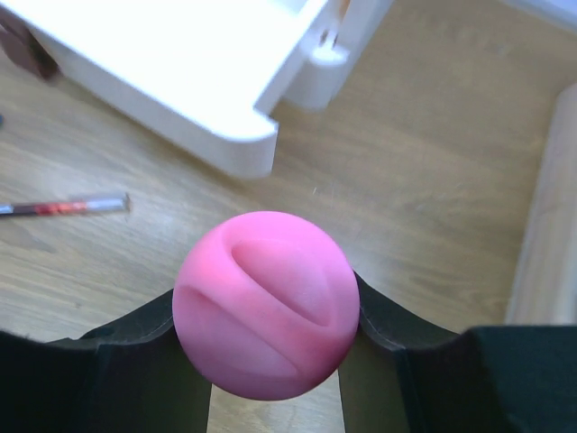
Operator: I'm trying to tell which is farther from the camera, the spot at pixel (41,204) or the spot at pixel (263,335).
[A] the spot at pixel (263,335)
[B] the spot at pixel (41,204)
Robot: B
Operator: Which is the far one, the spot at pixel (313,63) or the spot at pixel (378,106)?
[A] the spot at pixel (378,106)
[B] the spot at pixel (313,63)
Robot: A
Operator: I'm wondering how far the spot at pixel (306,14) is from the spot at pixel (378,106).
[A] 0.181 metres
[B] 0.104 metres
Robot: A
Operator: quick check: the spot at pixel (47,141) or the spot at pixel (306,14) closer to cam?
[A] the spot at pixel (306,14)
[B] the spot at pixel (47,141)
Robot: A
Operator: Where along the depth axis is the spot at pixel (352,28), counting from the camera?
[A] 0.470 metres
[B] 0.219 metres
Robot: B
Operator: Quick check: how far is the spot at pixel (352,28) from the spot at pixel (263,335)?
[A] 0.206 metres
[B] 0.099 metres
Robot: A
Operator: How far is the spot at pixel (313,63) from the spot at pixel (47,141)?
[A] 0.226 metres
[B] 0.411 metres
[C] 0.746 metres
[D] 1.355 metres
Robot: A
